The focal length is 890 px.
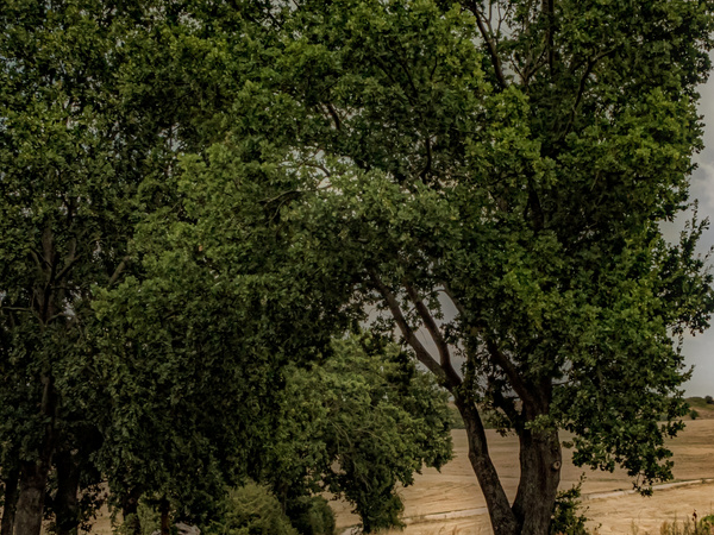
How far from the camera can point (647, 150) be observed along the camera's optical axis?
44.5 feet

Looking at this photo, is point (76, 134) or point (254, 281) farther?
point (76, 134)

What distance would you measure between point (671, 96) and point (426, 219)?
209 inches

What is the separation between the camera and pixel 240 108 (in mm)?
17105

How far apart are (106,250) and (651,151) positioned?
43.7 feet

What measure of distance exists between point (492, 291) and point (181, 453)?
10015mm

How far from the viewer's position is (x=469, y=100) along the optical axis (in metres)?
14.6

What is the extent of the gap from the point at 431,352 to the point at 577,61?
739 cm

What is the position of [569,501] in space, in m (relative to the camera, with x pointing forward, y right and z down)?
(17.95, 4.46, 4.89)

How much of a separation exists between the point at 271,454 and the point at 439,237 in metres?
12.5

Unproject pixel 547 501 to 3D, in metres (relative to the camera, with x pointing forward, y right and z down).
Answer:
(17.09, 3.81, 4.63)

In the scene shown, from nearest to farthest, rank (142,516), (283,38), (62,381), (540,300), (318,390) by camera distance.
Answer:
(540,300), (283,38), (62,381), (142,516), (318,390)

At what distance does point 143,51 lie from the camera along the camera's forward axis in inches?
819

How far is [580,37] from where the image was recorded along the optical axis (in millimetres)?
14699

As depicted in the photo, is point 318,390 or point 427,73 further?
point 318,390

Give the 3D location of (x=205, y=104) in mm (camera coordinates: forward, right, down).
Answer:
(21763, -3366, -3807)

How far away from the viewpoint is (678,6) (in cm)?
1418

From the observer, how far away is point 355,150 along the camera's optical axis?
16.4 metres

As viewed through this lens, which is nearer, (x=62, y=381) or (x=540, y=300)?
(x=540, y=300)

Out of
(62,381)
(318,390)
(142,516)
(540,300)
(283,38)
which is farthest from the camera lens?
(318,390)

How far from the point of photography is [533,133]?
16.3 metres

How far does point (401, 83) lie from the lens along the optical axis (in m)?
15.8

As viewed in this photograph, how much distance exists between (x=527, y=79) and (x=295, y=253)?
5.55 m
